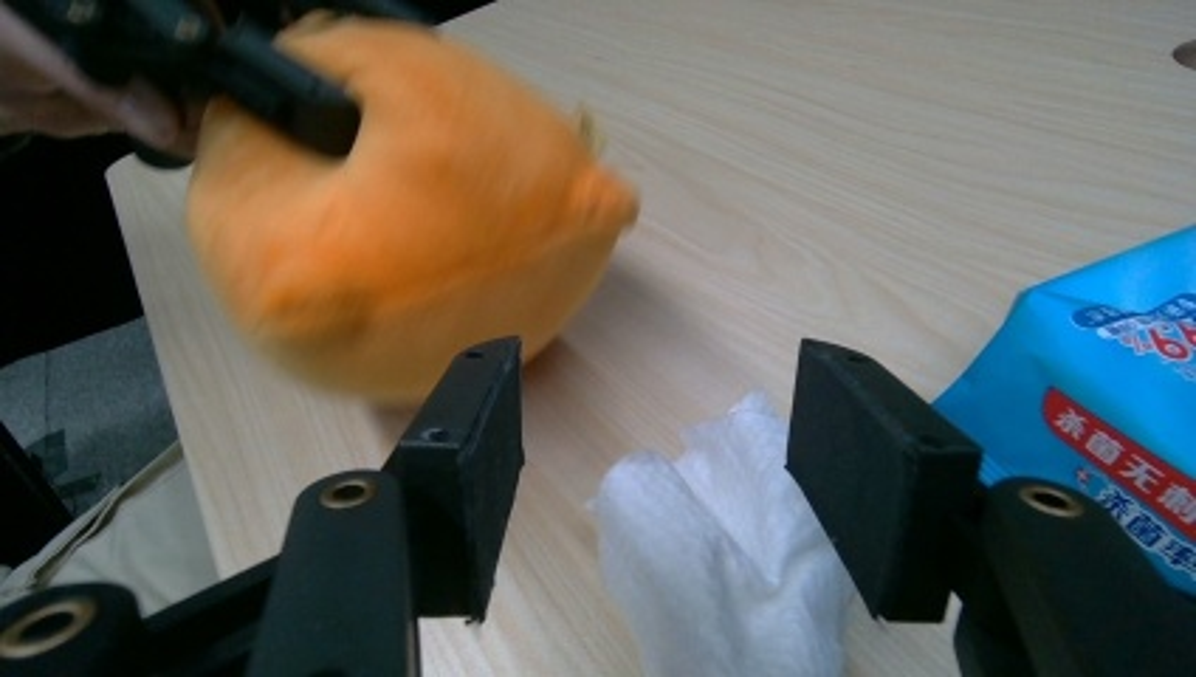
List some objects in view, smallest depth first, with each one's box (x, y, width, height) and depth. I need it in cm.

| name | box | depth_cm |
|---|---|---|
| white tissue | [592, 392, 260, 285] | 12.1 |
| blue plastic package | [934, 226, 262, 369] | 13.4 |

